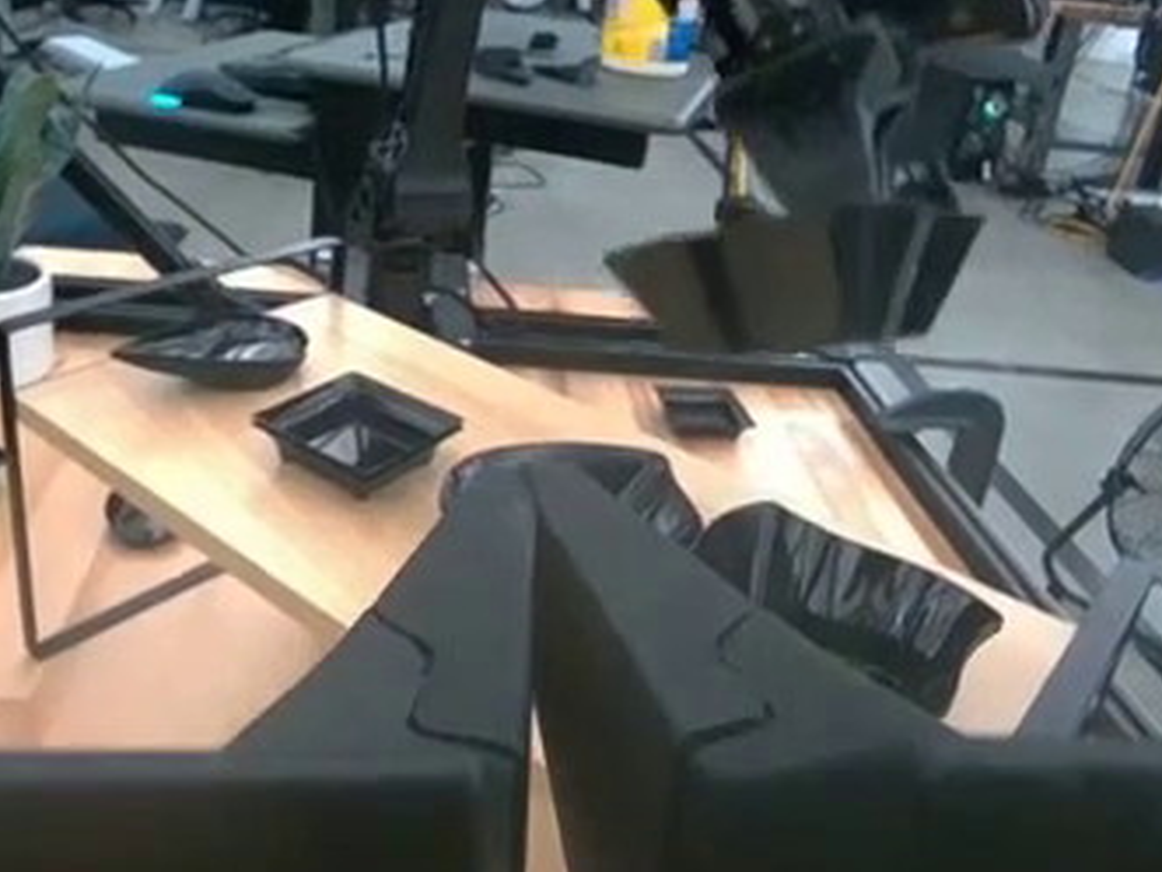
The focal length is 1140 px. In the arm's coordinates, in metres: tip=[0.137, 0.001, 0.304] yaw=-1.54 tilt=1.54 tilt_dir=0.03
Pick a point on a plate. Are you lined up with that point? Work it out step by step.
Plate: pixel (803, 281)
Where the gripper would land if lowered vertically: below the picture
Offset right in the picture ≈ 0.121 m
Offset up in the picture ≈ 0.262 m
Picture right, in the arm's axes = (cos(yaw), sin(yaw)) = (cos(-1.54), sin(-1.54)) = (0.031, -1.000)
Picture up, in the arm's axes = (-sin(yaw), cos(yaw)) = (1.000, 0.031)
Move = offset right × picture right + offset up × picture up = 0.121 × (0.031, -1.000) + 0.262 × (1.000, 0.031) = (0.266, -0.113) m
New position = tip + move = (0.137, 0.001) + (0.266, -0.113) = (0.403, -0.112) m
Distance to move = √(0.266² + (-0.113)²) = 0.289 m
Lined up (within 0.02 m)? 0.289 ≥ 0.02, so no
